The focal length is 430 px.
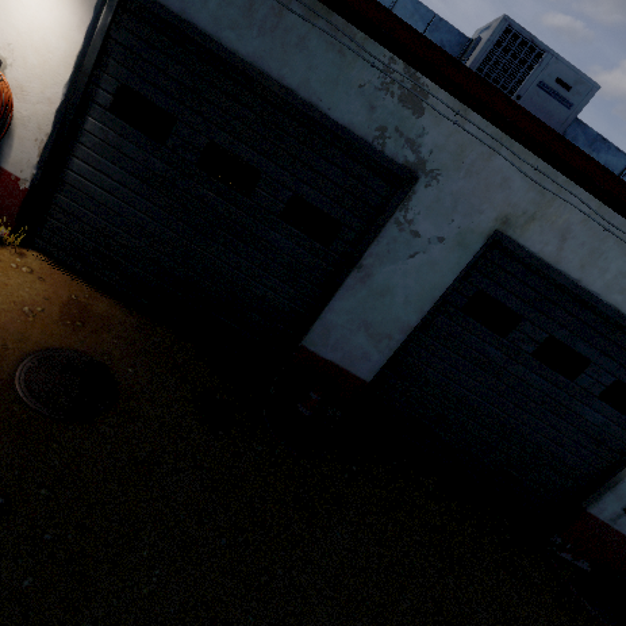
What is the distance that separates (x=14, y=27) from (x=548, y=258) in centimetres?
604

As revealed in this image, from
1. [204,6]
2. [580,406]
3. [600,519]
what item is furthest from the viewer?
[600,519]

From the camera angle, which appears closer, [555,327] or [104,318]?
[104,318]

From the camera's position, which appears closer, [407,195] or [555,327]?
[407,195]

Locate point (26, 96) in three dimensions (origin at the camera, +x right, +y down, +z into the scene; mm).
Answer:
(-3008, -2275, 4255)

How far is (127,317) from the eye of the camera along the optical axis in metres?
5.25

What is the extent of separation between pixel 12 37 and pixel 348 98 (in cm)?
343

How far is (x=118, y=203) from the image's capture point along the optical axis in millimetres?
4882

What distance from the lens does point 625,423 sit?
19.3 ft

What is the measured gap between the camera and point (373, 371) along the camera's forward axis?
217 inches

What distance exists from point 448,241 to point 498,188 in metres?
0.73

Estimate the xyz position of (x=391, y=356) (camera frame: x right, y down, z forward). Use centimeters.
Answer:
(98, 52, 554)

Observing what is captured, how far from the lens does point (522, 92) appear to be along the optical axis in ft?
16.1

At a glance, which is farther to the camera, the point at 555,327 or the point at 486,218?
the point at 555,327

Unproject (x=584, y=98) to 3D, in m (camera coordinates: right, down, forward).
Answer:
(3.14, -2.50, 4.92)

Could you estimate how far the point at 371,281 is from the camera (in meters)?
5.00

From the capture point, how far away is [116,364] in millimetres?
4583

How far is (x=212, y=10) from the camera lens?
3869 millimetres

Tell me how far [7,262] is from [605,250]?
21.7 feet

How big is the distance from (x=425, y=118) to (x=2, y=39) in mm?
4338

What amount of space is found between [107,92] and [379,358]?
14.2ft

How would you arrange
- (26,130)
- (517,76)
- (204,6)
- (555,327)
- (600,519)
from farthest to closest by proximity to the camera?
(600,519), (555,327), (517,76), (26,130), (204,6)

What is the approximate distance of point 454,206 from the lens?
15.1 feet
